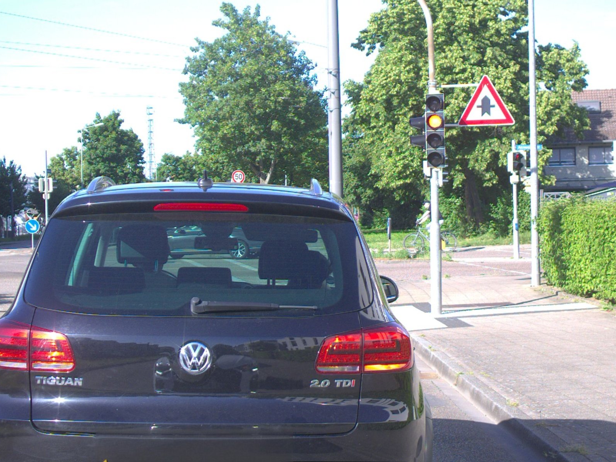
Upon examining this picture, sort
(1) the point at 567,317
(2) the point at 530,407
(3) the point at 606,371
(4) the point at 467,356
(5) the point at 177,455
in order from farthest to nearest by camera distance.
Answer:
1. (1) the point at 567,317
2. (4) the point at 467,356
3. (3) the point at 606,371
4. (2) the point at 530,407
5. (5) the point at 177,455

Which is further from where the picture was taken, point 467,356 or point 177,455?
point 467,356

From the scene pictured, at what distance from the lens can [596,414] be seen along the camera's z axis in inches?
375

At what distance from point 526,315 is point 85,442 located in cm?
1470

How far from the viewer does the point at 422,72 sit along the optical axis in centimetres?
5241

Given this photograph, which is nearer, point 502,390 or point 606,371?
point 502,390

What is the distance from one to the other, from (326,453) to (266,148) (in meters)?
62.4

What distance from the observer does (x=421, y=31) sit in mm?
53448

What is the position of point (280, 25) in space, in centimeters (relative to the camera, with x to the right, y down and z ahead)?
(-141, -1056, 6838)

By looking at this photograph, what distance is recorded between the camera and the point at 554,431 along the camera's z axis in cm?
886

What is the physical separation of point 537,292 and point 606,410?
13.2m

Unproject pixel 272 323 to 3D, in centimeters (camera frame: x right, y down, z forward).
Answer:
(-13, 33, 469)

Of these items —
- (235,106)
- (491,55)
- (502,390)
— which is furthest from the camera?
(235,106)

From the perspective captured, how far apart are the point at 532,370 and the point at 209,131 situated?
5746 centimetres

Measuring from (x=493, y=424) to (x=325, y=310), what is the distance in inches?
220

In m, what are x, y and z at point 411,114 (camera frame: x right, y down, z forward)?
(3.87, -4.33, 49.25)

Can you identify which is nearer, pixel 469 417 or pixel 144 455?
pixel 144 455

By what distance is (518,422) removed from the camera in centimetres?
949

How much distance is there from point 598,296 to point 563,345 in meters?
7.41

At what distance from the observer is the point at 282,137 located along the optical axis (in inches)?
2694

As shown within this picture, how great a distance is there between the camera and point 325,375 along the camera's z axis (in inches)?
187

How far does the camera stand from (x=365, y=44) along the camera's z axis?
52.7 meters

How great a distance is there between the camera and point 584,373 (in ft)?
39.3
